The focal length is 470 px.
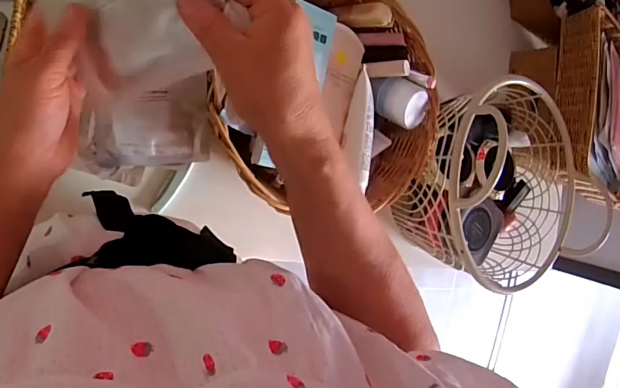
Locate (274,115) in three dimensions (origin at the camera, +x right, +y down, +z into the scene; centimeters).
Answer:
(-1.9, -4.3, 25.7)

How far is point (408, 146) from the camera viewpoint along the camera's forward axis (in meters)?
0.51

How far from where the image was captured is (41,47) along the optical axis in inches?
9.15

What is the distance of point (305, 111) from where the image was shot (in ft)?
0.85

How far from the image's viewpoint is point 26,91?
0.745ft

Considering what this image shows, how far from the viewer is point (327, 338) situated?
9.14 inches

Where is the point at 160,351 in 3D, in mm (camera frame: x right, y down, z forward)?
(-70, 78, 213)

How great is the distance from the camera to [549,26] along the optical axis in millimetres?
645

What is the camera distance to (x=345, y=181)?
284 mm

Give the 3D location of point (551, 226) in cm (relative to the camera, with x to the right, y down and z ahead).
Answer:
(32.0, 3.6, 55.0)

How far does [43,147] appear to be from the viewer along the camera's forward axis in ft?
0.77

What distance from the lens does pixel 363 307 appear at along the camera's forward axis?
29.4 centimetres
